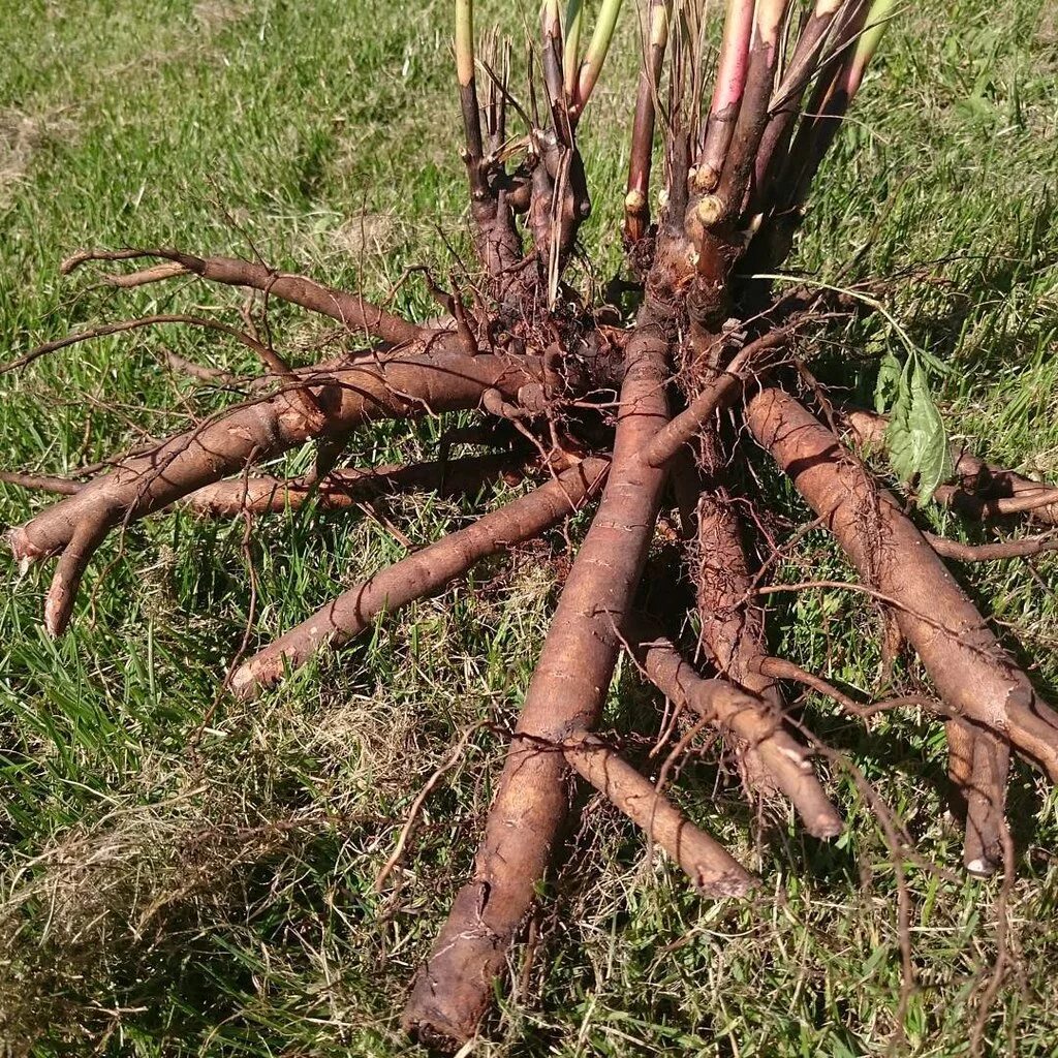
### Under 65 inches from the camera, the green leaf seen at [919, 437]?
yep

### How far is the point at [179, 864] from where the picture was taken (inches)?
around 33.3 inches

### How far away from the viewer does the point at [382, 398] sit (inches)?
around 37.6 inches

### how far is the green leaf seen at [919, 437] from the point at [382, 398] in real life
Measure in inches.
around 12.5 inches

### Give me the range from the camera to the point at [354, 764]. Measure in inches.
around 35.9 inches

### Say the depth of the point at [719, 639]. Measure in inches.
around 36.5 inches

